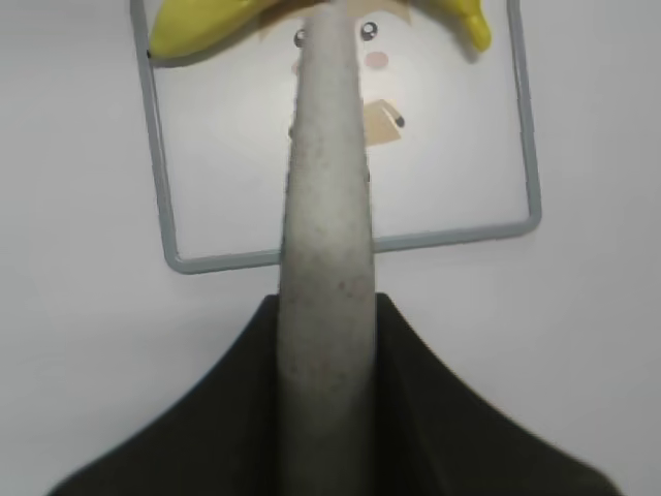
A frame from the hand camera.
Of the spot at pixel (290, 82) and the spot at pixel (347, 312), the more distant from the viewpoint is the spot at pixel (290, 82).
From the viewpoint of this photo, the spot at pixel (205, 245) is 0.296 m away.
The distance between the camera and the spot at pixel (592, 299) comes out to 0.312 m.
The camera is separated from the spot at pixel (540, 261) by 0.310 m.
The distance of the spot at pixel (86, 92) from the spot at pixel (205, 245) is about 0.111 m.
